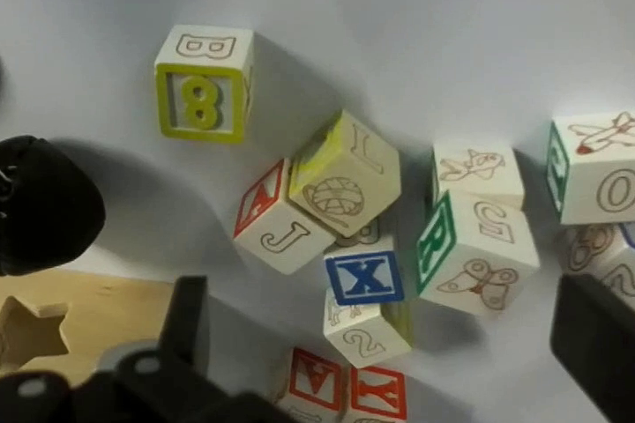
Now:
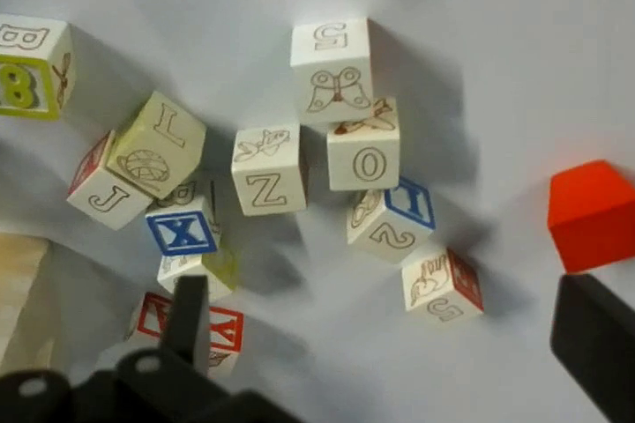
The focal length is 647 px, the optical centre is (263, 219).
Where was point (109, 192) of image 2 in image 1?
[287, 229]
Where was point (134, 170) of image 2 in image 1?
[321, 202]
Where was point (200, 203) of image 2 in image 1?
[390, 242]
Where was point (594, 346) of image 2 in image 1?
on the gripper
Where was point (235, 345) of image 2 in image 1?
[400, 412]
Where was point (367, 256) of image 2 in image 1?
hidden
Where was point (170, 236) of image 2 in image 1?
[350, 282]
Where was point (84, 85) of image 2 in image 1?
[262, 103]
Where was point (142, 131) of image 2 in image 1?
[340, 154]
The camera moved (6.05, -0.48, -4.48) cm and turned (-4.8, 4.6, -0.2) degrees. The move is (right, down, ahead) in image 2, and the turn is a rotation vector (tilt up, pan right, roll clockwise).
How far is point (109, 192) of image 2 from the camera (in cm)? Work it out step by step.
In image 1: (287, 229)
Lens distortion: small
Without the rotation = (287, 229) rotated by (4.8, -4.6, 0.2) degrees = (235, 175)
Shift in x = 235 - 109 = 126 px
Pixels from centre = 235 - 263 = -28 px
Depth = (focal length · move right - pixels from centre · move ahead) / shift = (647 · 6.05 - (-28) · (-4.48)) / 126 = (3914.35 - 125.44) / 126 = 3788.91 / 126 = 30.1 cm
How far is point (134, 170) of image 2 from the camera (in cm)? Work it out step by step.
In image 1: (321, 202)
Lens distortion: small
Without the rotation = (321, 202) rotated by (4.8, -4.6, 0.2) degrees = (269, 148)
Shift in x = 269 - 134 = 135 px
Pixels from centre = 269 - 263 = 6 px
Depth = (focal length · move right - pixels from centre · move ahead) / shift = (647 · 6.05 - 6 · (-4.48)) / 135 = (3914.35 - (-26.88)) / 135 = 3941.23 / 135 = 29.2 cm
